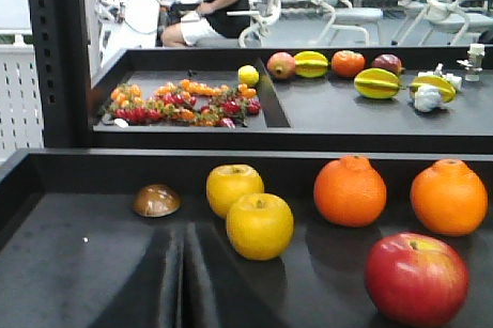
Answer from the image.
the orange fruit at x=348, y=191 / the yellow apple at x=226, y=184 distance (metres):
0.163
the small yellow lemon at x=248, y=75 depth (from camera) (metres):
1.455
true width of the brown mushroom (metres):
0.069
